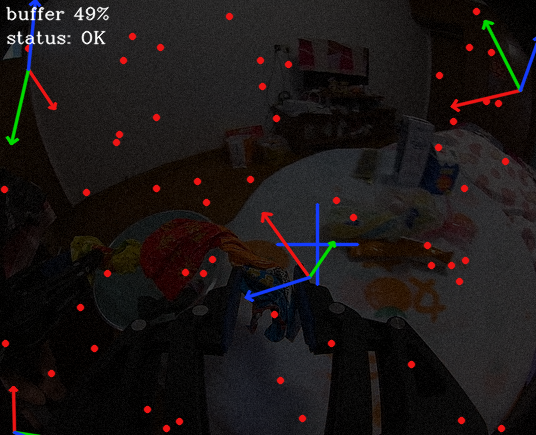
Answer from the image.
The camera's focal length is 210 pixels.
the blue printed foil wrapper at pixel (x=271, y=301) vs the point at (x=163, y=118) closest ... blue printed foil wrapper at pixel (x=271, y=301)
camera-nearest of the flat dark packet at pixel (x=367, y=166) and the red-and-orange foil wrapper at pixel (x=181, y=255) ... red-and-orange foil wrapper
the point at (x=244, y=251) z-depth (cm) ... 13.3
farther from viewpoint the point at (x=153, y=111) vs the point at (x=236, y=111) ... point at (x=236, y=111)
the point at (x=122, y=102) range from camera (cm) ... 128.0
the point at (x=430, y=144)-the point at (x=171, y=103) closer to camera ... point at (x=430, y=144)
